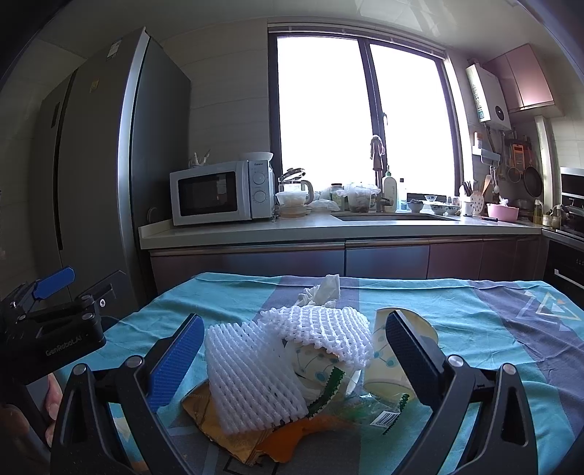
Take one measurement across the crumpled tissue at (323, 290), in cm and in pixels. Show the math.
True span ≈ 5.5 cm
Edge pixels: (303, 290), (340, 290)
Apparent span = 340 - 303 = 37 px
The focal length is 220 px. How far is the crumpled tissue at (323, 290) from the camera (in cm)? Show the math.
Distance = focal length · true span / apparent span = 220 · 5.5 / 37 = 32.7 cm
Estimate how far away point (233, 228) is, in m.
0.766
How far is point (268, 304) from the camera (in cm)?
38.9
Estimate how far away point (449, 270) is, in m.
0.746
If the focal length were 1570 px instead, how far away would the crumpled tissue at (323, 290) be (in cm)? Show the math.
Distance = focal length · true span / apparent span = 1570 · 5.5 / 37 = 233.4 cm
